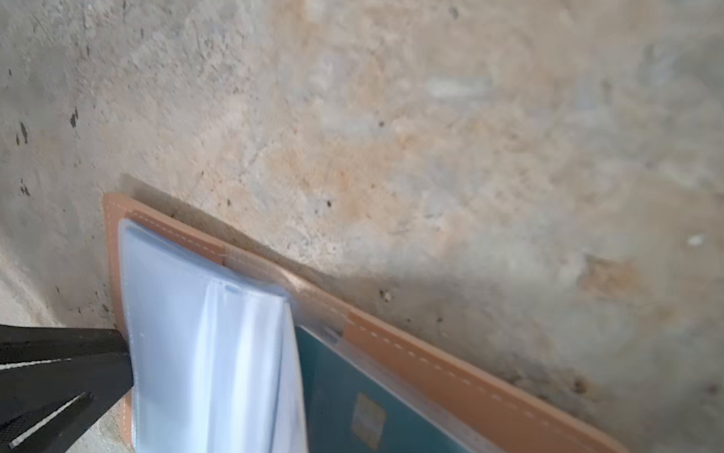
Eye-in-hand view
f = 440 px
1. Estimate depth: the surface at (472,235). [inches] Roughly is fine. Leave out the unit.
4
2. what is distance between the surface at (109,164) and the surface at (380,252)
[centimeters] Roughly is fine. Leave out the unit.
12
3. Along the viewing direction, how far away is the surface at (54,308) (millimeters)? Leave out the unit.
204
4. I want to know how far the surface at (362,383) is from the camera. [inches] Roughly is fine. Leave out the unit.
4
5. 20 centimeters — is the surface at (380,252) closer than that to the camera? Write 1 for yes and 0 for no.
1
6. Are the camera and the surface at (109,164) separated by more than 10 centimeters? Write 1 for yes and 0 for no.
1
